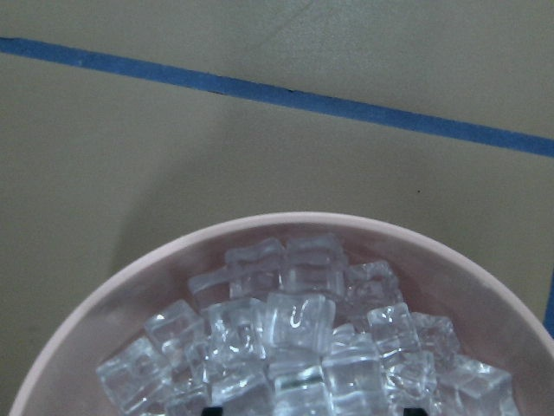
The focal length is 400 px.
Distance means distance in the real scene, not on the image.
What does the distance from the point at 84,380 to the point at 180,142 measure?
126 millimetres

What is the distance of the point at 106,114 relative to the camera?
225 millimetres

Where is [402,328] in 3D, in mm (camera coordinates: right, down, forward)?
(53, 52, 172)

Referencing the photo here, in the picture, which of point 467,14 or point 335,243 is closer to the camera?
point 335,243

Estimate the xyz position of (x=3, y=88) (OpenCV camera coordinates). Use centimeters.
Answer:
(-15.5, -6.6, 22.4)

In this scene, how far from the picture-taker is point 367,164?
22.7 centimetres

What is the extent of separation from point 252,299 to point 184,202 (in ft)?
0.281

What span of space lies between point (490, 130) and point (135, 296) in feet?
0.674

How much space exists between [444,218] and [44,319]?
234 mm

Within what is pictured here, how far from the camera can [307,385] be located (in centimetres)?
16.2

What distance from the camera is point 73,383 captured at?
0.500ft

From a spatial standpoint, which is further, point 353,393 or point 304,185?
point 304,185

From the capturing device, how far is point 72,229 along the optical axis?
226mm

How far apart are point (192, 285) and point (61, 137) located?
12.1 cm

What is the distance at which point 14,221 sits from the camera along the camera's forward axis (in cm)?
22.6

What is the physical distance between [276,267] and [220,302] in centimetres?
3.2

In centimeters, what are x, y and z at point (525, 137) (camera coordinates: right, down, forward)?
(14.1, -3.9, 22.7)

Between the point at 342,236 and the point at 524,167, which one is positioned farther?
the point at 524,167

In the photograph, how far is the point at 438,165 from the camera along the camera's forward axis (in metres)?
0.227

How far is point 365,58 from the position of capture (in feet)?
0.741

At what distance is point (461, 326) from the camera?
0.175 meters
